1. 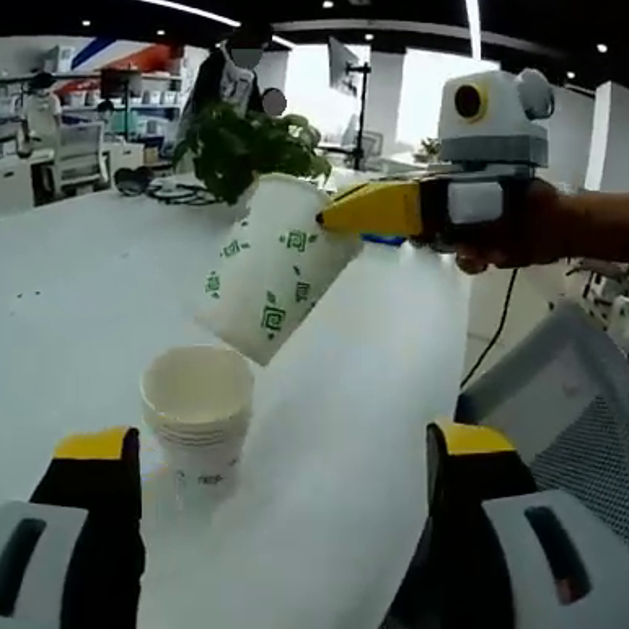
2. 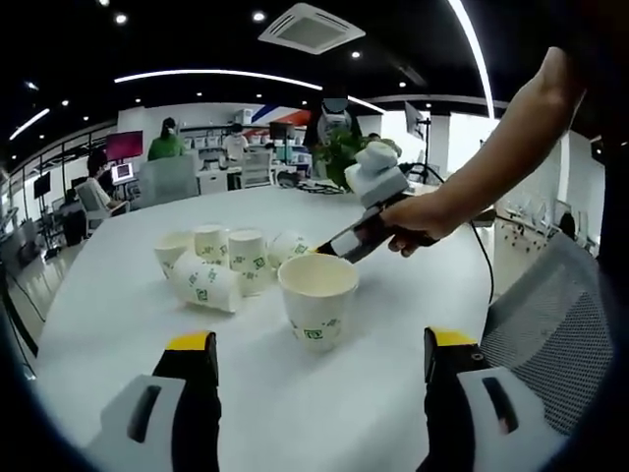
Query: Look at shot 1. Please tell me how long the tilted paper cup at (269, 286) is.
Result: approximately 8.5 centimeters
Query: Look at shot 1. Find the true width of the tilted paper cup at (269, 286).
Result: approximately 5.7 centimeters
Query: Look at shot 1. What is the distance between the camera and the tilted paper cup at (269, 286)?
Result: approximately 15.9 centimeters
